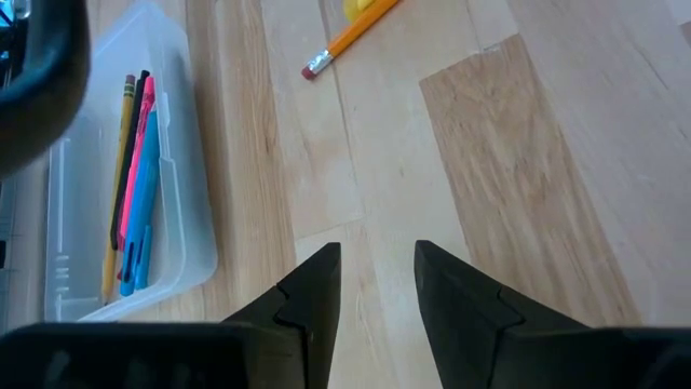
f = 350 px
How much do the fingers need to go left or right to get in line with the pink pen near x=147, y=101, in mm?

From here, 167 mm left.

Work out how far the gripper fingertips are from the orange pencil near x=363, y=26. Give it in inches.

It measures 5.3 in.

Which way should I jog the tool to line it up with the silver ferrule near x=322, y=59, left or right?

Left!

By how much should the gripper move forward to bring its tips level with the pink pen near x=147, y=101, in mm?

Roughly 183 mm ahead of the tips.

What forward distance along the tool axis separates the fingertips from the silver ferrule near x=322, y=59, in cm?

11.5 cm from the fingertips.

